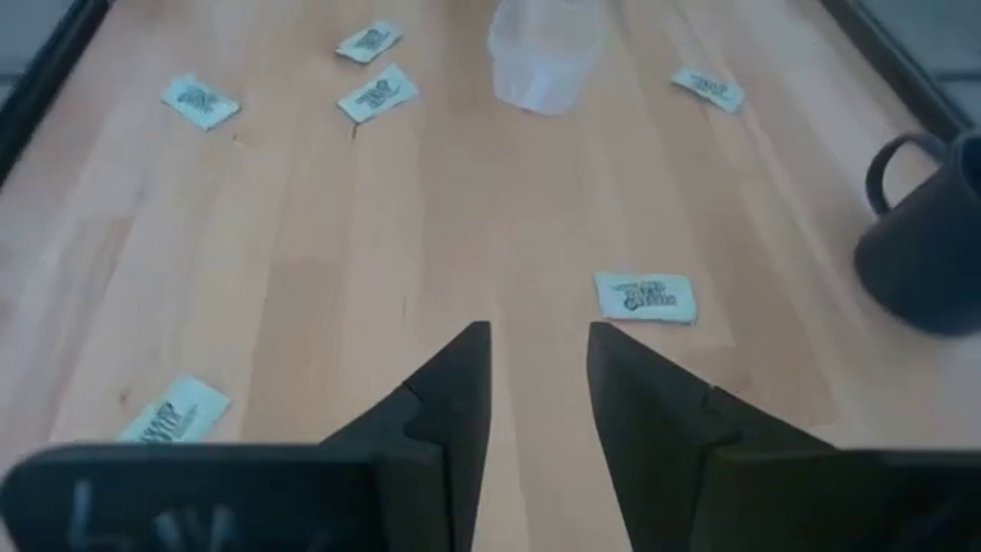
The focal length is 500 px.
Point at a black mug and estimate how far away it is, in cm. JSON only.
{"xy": [917, 252], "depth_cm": 29.4}
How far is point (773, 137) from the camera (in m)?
0.409
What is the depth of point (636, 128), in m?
0.403
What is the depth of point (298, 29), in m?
0.445
